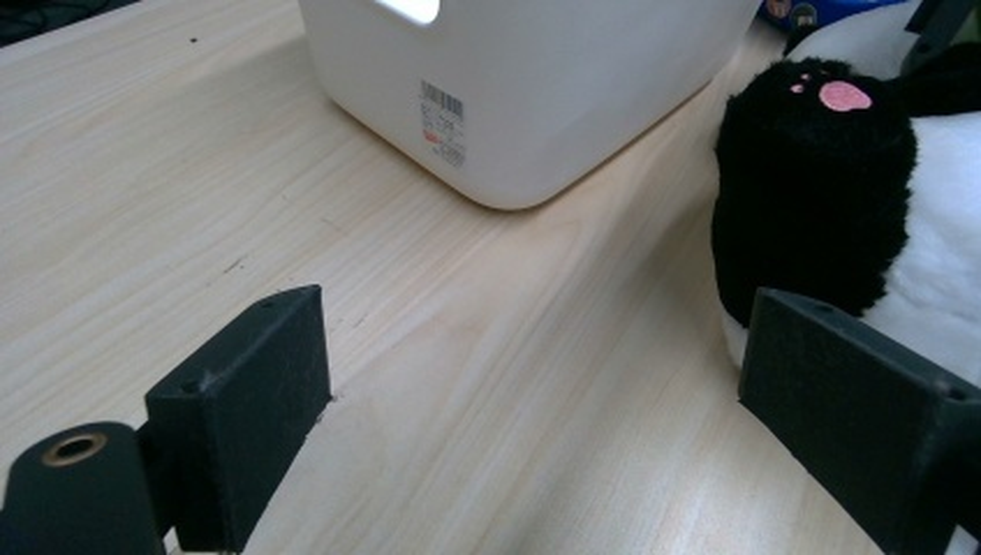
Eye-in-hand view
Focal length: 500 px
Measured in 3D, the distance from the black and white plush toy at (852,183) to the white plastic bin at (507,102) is 5 in.
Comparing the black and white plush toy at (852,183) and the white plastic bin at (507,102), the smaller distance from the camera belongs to the black and white plush toy.
